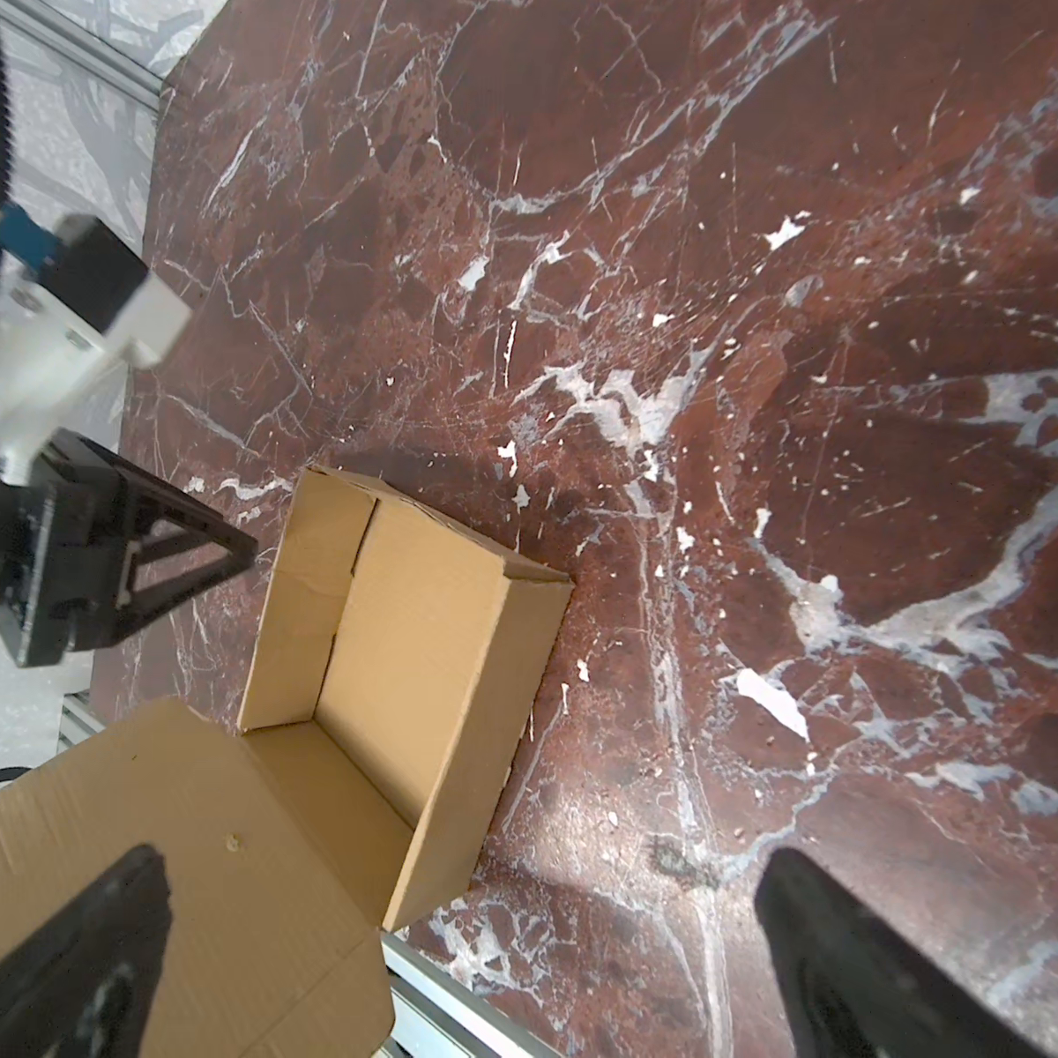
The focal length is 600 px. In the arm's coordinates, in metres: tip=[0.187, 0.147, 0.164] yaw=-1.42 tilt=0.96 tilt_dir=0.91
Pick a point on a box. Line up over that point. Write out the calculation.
Box: pixel (315, 824)
Going straight down, the gripper lands at: (764, 745)
Offset right in the image: about -0.201 m
Offset up in the image: about -0.051 m
Image right, in the arm's axes = (cos(yaw), sin(yaw)) = (cos(-1.42), sin(-1.42)) = (0.150, -0.989)
Image up, in the arm's axes = (-sin(yaw), cos(yaw)) = (0.989, 0.150)
Move = offset right * image right + offset up * image up = -0.201 * (0.150, -0.989) + (-0.051) * (0.989, 0.150) = (-0.081, 0.191) m
New position = tip + move = (0.187, 0.147) + (-0.081, 0.191) = (0.106, 0.338) m
Distance to move = sqrt((-0.081)^2 + 0.191^2) = 0.207 m
Lined up before moving (within 0.02 m)? 0.207 >= 0.02, so no
